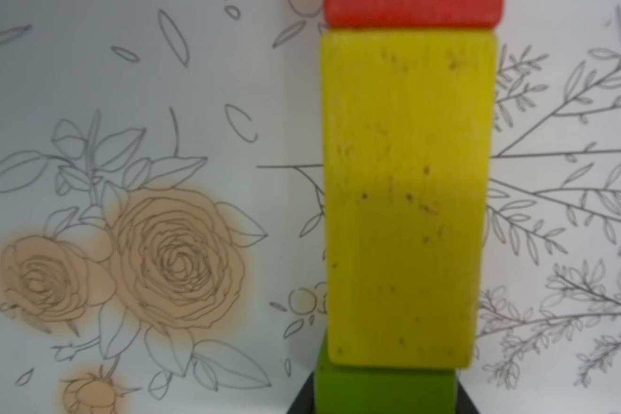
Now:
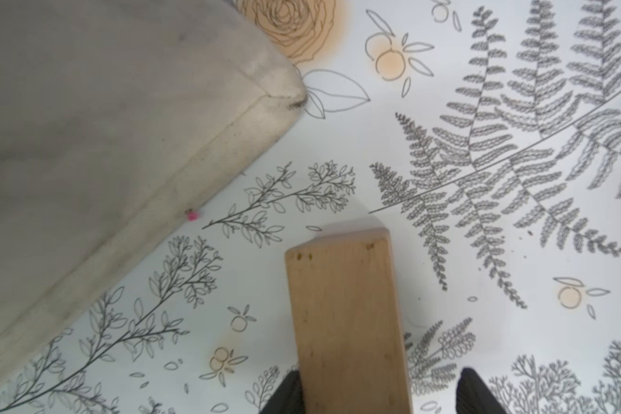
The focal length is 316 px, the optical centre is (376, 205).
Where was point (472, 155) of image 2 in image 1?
out of view
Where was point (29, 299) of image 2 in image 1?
out of view
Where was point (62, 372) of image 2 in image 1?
out of view
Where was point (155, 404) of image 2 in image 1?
out of view
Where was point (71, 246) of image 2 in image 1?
out of view
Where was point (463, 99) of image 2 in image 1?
out of view
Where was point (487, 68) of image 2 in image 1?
out of view
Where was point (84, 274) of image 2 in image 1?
out of view
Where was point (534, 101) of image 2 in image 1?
out of view
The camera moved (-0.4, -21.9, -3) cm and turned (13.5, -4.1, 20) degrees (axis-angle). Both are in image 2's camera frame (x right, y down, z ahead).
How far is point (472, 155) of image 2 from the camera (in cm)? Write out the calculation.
Same point in image 1: out of view, so can't triangulate
Depth by eye ≈ 11.4 cm
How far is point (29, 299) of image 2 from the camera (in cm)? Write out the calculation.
Same point in image 1: out of view, so can't triangulate
Depth by eye ≈ 11.7 cm
